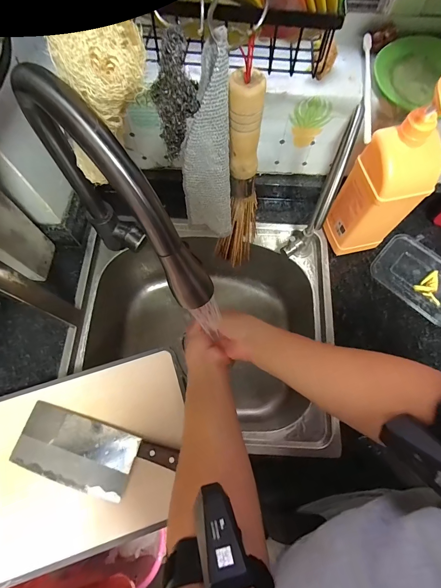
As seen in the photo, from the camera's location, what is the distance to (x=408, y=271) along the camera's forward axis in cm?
56.3

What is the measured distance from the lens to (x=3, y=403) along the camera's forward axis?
1.525 feet

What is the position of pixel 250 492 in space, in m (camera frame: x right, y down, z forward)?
(0.032, 0.210, 0.322)

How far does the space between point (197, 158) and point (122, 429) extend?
386mm

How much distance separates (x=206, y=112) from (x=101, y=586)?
76.9 cm

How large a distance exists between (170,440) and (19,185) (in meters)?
0.43

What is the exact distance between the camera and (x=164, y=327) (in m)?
0.76

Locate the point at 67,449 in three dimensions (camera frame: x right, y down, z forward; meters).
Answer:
(-0.219, 0.223, 0.436)

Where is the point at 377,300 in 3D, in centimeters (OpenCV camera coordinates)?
(28.3, 1.1, 54.8)

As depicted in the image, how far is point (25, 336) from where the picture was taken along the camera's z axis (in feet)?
1.68

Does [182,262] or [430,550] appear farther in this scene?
[182,262]

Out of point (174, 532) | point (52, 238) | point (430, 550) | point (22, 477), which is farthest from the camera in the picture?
point (52, 238)

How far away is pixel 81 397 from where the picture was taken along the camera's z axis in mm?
475

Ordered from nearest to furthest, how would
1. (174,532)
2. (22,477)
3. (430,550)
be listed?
(430,550) < (174,532) < (22,477)

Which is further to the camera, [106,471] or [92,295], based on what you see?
[92,295]

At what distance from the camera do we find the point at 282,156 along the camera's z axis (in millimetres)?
533

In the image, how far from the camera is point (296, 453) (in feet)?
1.50

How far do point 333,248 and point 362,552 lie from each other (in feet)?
1.52

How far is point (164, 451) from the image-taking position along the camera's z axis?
42.6 centimetres

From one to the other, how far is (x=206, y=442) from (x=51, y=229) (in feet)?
1.45

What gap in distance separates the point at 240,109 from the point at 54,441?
1.590 feet

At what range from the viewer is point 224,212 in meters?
0.34
